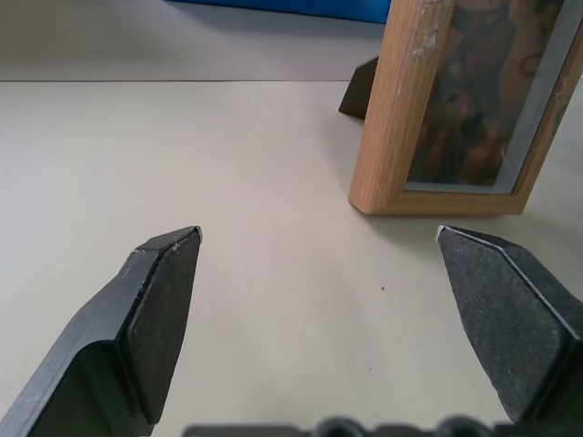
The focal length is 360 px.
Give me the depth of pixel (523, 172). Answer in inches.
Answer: 8.2
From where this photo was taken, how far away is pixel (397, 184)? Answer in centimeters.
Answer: 18.8
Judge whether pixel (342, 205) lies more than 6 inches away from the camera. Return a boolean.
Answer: true
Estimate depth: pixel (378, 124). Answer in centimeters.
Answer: 17.7
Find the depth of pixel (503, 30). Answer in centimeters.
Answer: 17.2
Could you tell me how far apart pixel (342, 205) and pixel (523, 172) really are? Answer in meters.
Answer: 0.108
